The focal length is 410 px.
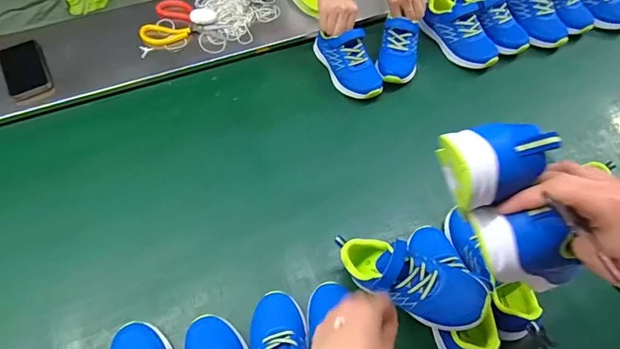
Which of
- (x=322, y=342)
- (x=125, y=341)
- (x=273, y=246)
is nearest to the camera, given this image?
(x=322, y=342)

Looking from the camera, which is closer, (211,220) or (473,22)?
(211,220)

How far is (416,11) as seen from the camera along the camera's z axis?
2.707 ft

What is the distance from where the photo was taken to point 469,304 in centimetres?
49.9

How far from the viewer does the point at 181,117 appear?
30.45 inches

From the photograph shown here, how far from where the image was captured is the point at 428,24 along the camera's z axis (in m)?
0.873

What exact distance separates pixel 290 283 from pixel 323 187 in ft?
0.682

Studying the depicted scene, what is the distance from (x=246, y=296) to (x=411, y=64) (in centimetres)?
54.1

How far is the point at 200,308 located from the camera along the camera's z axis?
609 millimetres

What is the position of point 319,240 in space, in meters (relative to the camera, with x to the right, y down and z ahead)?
(0.016, 0.111, 0.677)

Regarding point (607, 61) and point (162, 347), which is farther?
point (607, 61)

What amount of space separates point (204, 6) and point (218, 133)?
33.6 cm

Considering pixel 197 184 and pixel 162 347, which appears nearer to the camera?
pixel 162 347

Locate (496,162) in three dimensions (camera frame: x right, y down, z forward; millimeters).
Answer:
(149, -9, 325)

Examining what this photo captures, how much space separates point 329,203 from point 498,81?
46.1 cm

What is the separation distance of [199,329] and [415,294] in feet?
0.975

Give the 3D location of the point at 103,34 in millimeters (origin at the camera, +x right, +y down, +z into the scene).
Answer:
(-443, -301, 870)

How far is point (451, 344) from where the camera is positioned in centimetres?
54.4

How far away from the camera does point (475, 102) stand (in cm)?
88.5

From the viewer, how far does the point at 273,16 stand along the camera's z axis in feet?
2.979

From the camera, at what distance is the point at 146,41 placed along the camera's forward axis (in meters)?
0.860

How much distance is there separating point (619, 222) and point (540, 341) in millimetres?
301

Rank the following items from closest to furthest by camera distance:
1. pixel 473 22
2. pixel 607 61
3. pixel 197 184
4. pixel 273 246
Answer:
pixel 273 246, pixel 197 184, pixel 473 22, pixel 607 61
